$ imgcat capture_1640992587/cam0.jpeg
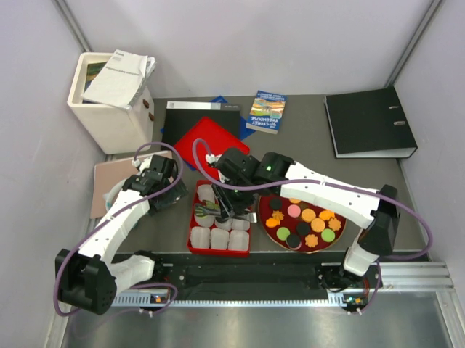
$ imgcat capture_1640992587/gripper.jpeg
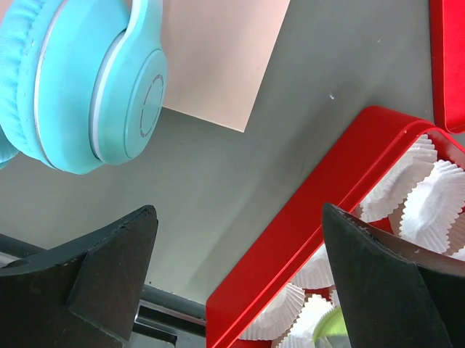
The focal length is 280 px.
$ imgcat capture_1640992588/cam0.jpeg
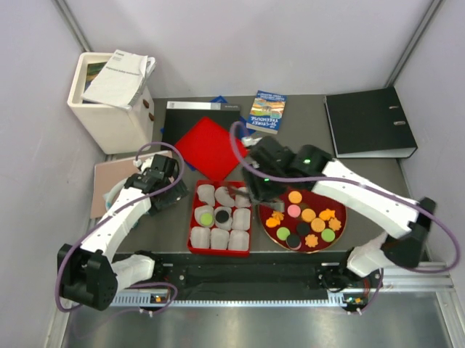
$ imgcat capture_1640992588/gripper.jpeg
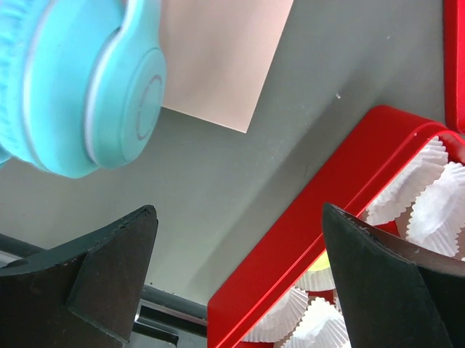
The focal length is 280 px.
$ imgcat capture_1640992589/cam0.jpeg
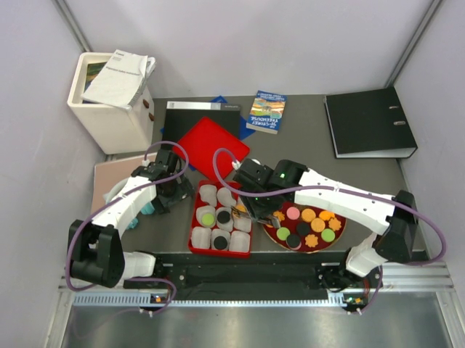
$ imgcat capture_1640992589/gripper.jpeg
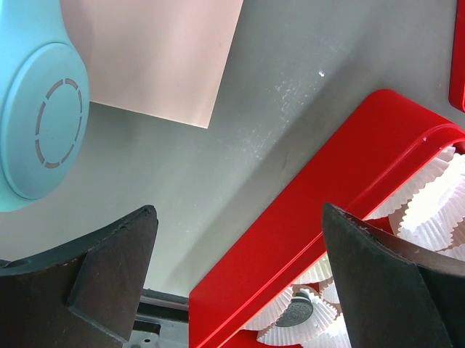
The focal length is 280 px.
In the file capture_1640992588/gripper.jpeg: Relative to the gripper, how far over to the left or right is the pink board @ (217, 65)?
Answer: 14 mm left
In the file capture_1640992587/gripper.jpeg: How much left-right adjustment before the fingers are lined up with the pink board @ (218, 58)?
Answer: 14 mm left
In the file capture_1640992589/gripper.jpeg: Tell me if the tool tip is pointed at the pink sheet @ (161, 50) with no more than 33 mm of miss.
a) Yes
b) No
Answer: b
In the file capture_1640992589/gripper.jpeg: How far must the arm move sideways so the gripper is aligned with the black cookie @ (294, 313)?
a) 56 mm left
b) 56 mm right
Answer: b
